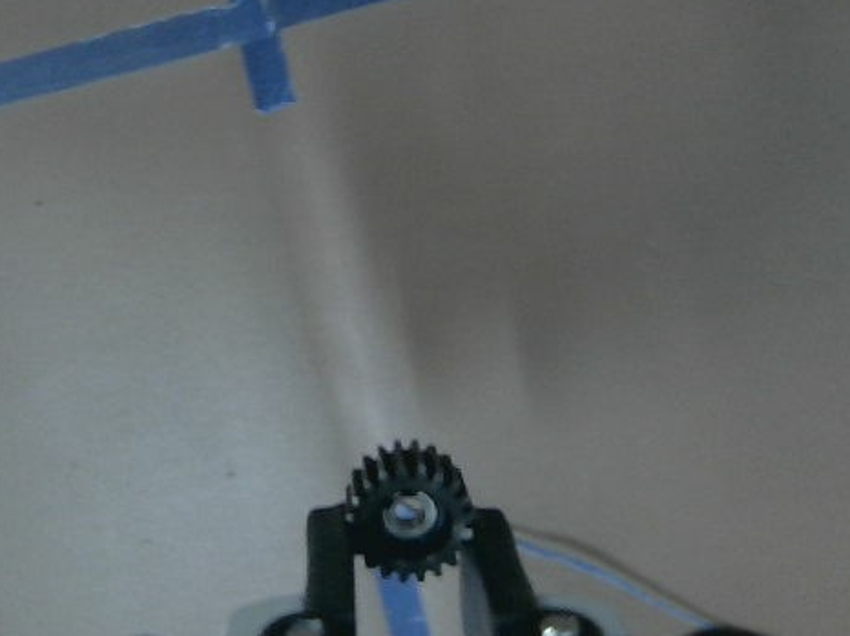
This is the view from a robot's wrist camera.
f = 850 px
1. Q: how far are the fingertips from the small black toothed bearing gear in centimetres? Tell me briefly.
1.7 centimetres, roughly.
